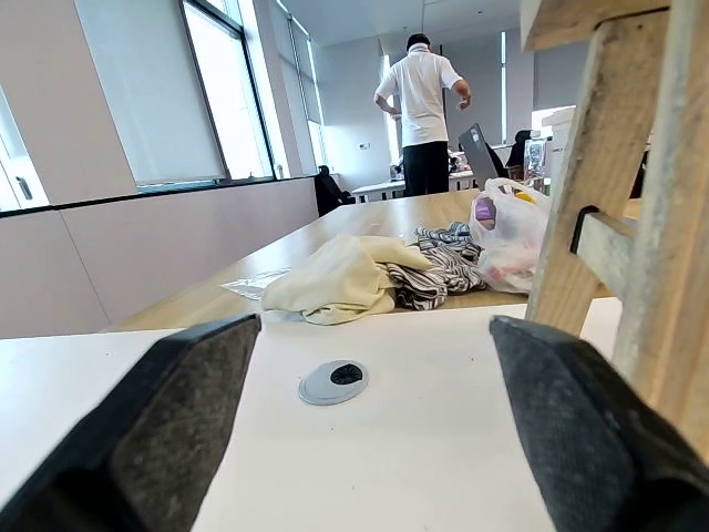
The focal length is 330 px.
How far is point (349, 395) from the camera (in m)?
0.262
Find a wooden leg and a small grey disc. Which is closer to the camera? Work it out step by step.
Wooden leg: pixel (614, 115), depth: about 11.5 cm
Small grey disc: pixel (336, 381), depth: about 28.1 cm
Comparison: 11.5 < 28.1
Answer: wooden leg
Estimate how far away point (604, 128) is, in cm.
11.7
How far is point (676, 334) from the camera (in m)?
0.070
